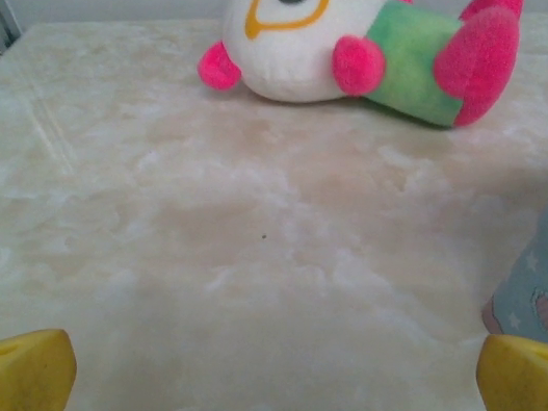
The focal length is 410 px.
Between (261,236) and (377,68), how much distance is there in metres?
0.119

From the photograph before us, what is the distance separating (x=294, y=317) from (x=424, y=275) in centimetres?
6.7

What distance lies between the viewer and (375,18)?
0.816 ft

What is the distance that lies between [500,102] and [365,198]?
5.73 inches

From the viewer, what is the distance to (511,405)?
8.4 cm

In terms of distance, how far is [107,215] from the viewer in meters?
0.231

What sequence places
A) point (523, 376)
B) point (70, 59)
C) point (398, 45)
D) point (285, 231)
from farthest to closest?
point (70, 59)
point (398, 45)
point (285, 231)
point (523, 376)

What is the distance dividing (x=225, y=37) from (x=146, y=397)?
218 mm

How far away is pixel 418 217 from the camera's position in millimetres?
223

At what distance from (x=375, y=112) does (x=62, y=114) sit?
0.230 meters

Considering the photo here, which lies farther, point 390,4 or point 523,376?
point 390,4

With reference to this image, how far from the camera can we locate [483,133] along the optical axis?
27.0cm

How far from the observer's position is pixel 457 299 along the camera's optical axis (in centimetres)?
18.9

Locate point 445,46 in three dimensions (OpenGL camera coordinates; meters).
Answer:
(0.096, 0.089, -0.227)

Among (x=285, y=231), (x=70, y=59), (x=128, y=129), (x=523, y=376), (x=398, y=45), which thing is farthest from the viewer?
(x=70, y=59)

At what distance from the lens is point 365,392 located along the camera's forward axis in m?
0.162

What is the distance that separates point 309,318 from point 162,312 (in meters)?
0.067

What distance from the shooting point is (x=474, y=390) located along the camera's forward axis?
0.528ft

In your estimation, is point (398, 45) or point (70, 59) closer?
point (398, 45)

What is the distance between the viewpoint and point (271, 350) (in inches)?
6.88

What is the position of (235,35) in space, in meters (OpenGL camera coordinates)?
(-0.024, 0.108, -0.259)

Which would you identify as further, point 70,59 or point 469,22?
point 70,59

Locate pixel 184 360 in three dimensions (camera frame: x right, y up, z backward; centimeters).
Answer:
(-3.8, -6.6, -17.3)
